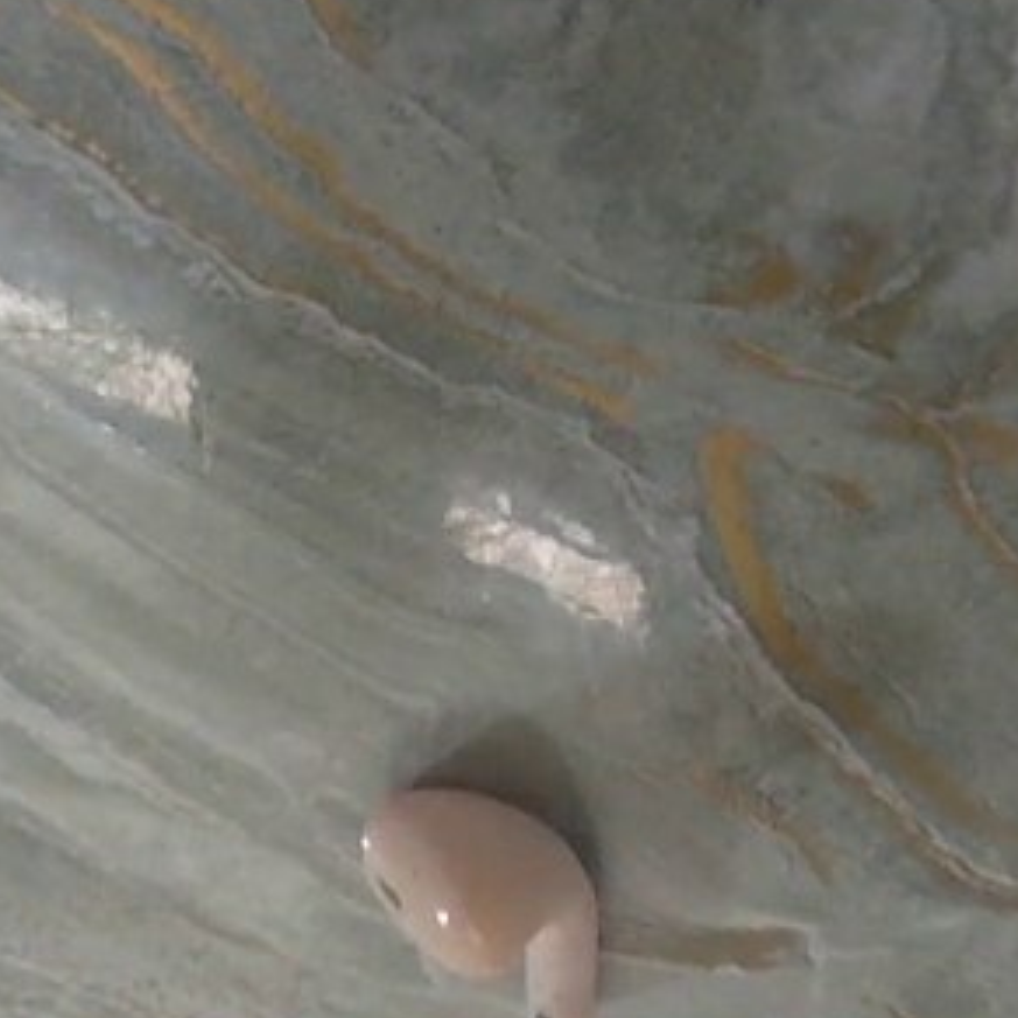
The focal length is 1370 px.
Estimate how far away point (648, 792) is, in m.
0.11
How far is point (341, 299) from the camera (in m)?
0.09
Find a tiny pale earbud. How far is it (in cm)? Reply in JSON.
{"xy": [481, 883], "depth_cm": 10.9}
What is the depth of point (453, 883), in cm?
10.9
